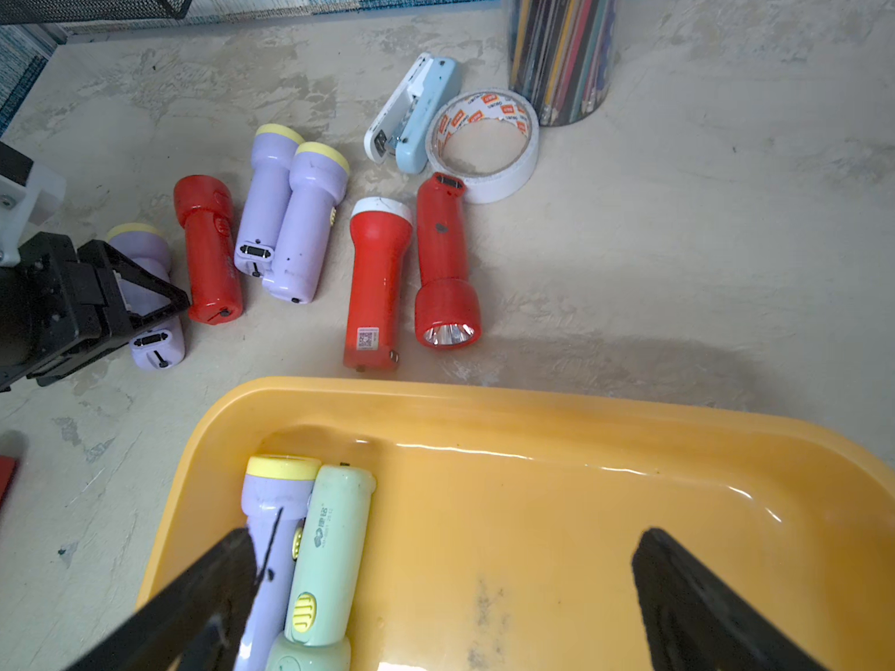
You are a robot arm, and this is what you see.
Query: Left or right of the gripper: the pencil cup?
Result: right
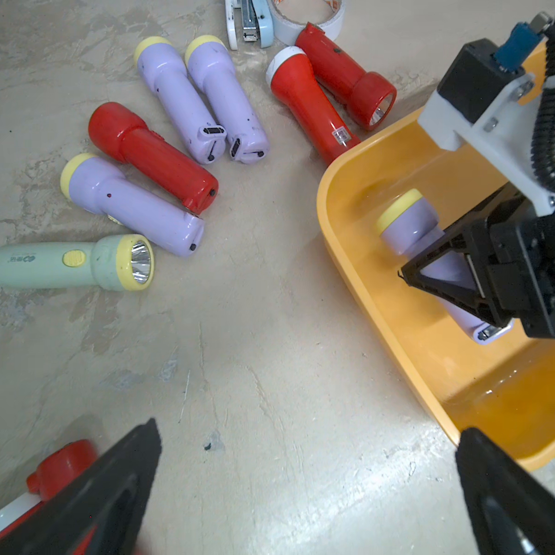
Query: Left or right of the gripper: the lilac flashlight @ (404,225)?
Result: right
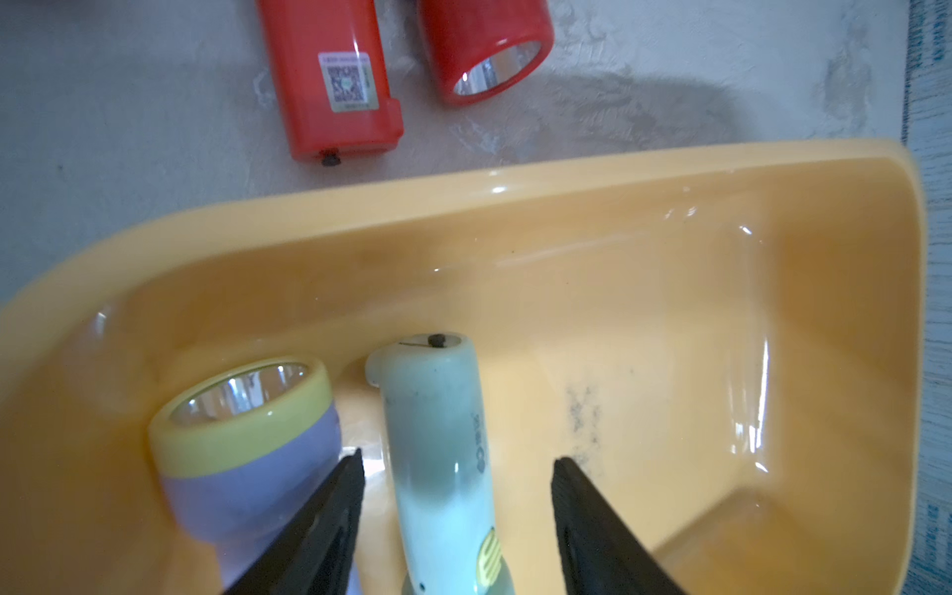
Query: Left or right of the gripper: the lilac flashlight @ (248,463)?
Result: left
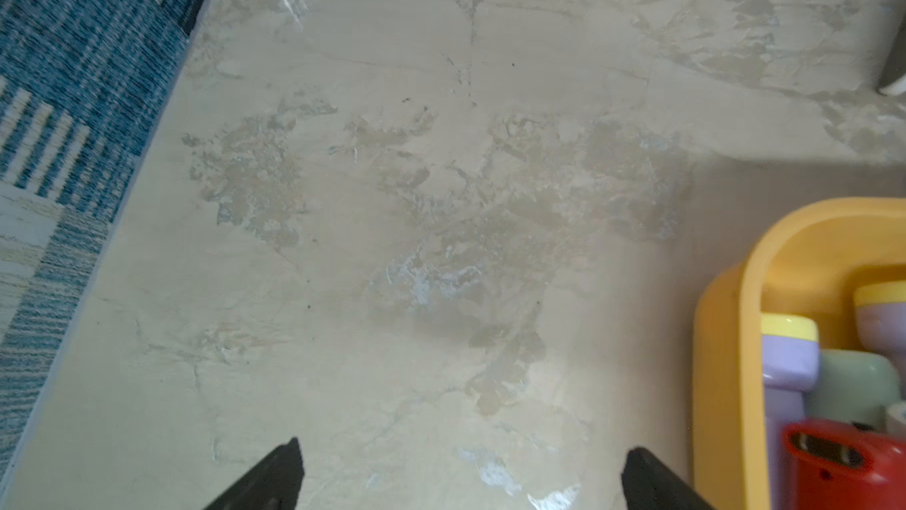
Query: Left or right of the gripper: the pale green flashlight @ (858,386)?
Result: right
